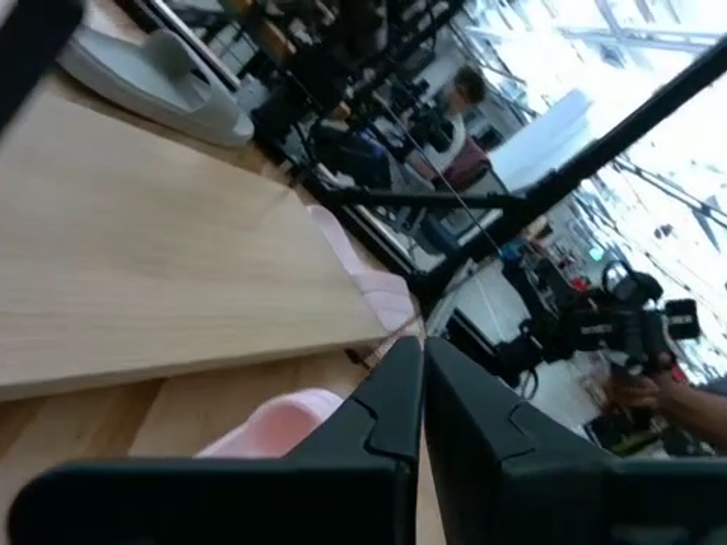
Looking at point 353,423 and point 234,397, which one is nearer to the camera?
point 353,423

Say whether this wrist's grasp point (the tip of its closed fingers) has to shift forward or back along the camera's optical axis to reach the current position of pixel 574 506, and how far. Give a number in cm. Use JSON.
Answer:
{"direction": "back", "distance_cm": 6.7}

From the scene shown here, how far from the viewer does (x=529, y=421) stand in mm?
66

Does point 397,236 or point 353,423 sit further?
point 397,236

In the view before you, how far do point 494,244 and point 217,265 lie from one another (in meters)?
0.544

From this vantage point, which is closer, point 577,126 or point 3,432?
point 3,432

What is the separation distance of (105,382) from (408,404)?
0.616 feet

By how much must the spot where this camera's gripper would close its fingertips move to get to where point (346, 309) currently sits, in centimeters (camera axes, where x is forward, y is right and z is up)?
(33.8, -3.0, -1.4)

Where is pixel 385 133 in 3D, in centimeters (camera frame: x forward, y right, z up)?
(72.0, 3.3, 20.3)

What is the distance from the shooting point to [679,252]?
3.829 m

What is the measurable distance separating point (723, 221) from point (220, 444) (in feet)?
14.604

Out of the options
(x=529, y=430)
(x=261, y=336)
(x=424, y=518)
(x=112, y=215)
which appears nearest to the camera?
(x=529, y=430)

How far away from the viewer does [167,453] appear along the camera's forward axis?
0.255 meters

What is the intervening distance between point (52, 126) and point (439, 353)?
11.65 inches

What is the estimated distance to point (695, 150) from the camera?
3.801m

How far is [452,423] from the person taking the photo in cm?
7.7

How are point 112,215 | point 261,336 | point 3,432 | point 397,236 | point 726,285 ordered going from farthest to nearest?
1. point 726,285
2. point 397,236
3. point 261,336
4. point 112,215
5. point 3,432

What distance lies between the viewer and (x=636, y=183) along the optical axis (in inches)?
155.34

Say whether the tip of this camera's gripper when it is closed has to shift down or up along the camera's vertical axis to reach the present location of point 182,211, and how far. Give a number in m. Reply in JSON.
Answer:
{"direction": "up", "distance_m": 0.062}

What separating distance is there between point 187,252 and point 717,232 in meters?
4.459

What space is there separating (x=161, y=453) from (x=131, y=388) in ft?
0.126

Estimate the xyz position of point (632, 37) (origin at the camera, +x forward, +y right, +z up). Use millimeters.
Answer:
(3766, 2124, 1861)

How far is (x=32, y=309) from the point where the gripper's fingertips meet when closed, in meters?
0.178

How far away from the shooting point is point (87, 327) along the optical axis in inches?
8.62

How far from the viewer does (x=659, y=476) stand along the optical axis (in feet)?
0.111

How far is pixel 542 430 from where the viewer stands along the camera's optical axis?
0.063 m

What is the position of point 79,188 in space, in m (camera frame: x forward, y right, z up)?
(0.274, -0.156, 0.046)
